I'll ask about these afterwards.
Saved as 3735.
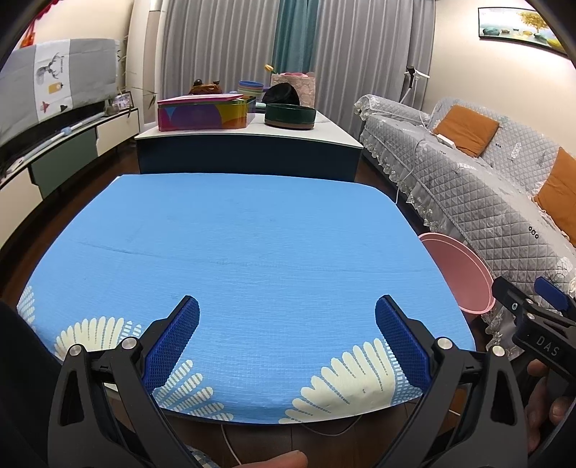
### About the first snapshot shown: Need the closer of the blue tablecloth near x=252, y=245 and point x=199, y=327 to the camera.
When the blue tablecloth near x=252, y=245 and point x=199, y=327 are compared by distance to the camera, the closer is point x=199, y=327.

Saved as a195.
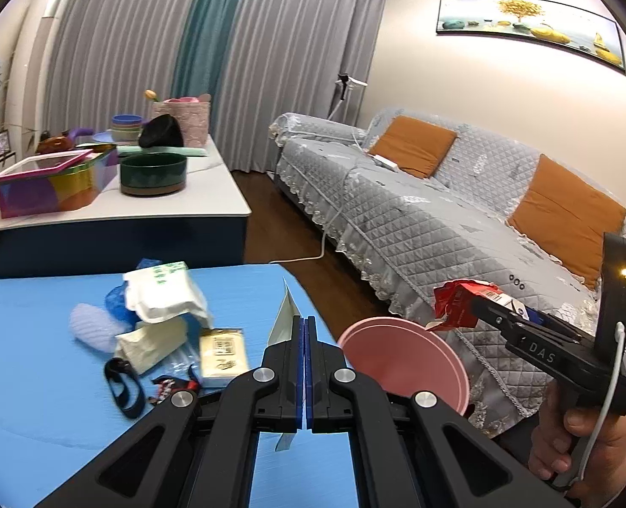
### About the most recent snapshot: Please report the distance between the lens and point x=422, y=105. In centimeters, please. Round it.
From where the picture was taken, point x=422, y=105 is about 157cm away.

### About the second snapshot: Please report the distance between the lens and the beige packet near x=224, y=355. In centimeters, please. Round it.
The z-distance from the camera to the beige packet near x=224, y=355 is 26cm.

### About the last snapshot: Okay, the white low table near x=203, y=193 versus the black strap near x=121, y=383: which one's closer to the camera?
Of the white low table near x=203, y=193 and the black strap near x=121, y=383, nearest the camera position is the black strap.

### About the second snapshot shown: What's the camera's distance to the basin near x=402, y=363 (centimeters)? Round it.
The z-distance from the camera to the basin near x=402, y=363 is 49cm.

